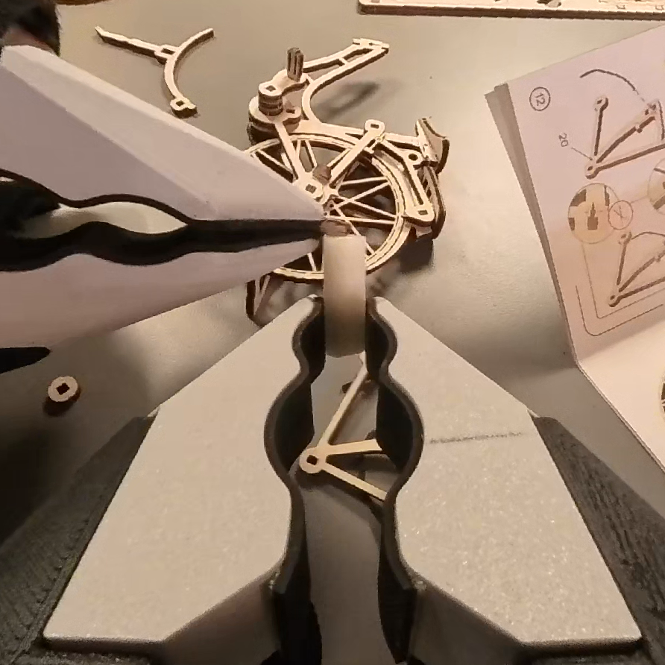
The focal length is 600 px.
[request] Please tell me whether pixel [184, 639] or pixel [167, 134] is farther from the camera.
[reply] Pixel [167, 134]
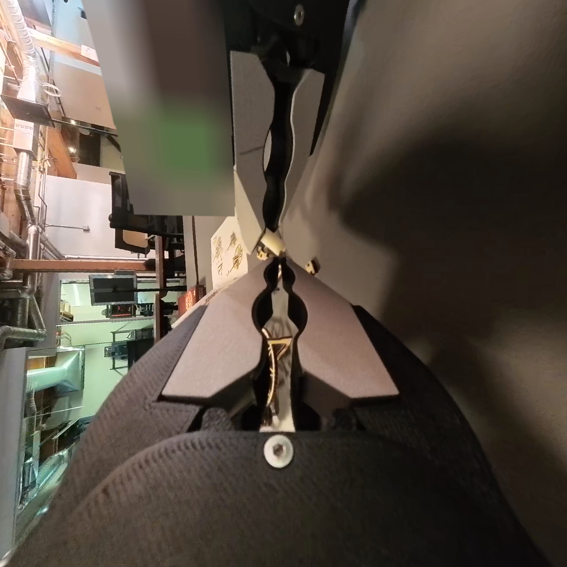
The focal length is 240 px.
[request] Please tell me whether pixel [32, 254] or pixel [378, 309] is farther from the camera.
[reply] Pixel [32, 254]
